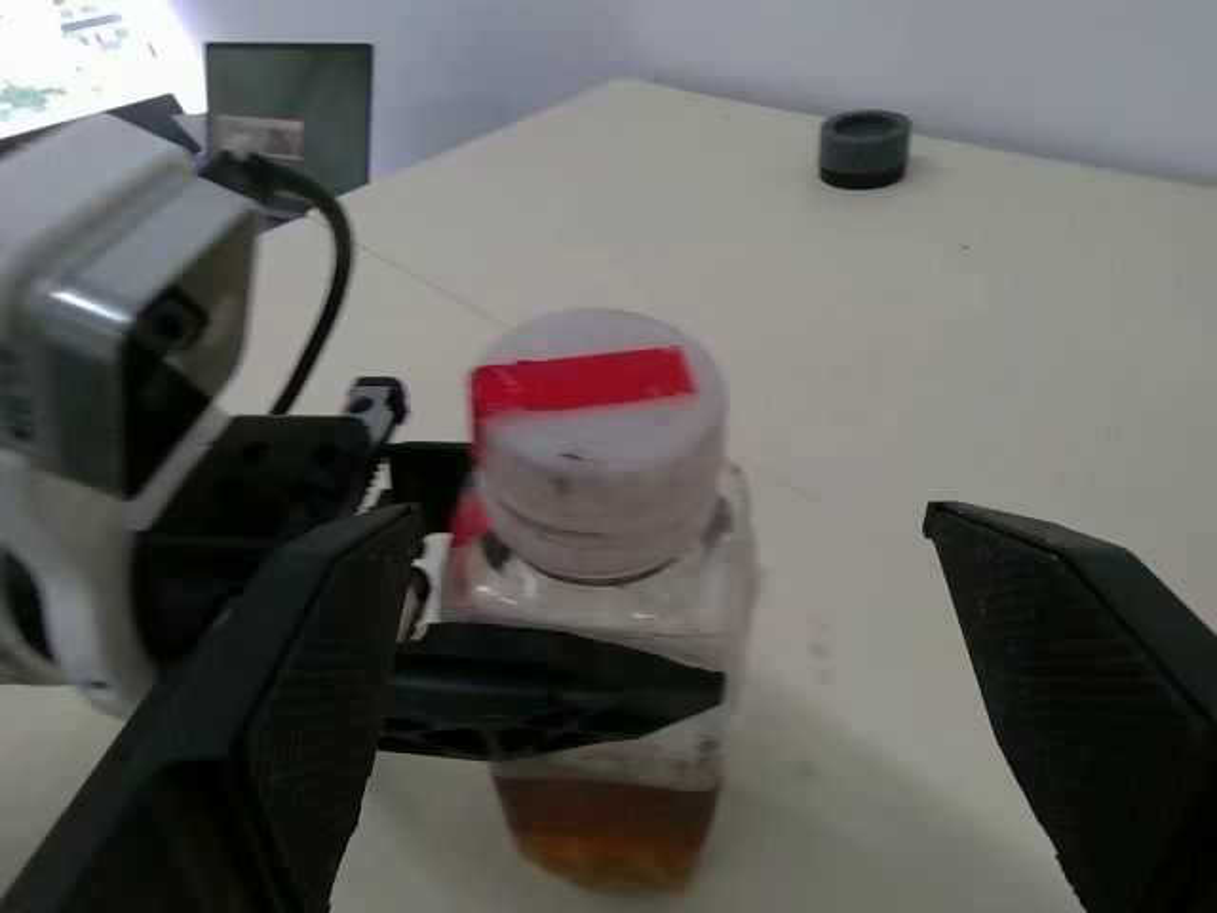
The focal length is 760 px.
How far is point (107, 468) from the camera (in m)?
0.12
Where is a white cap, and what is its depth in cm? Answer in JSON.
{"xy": [598, 489], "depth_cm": 9.8}
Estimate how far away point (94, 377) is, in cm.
10.4
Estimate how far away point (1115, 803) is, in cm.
6.7
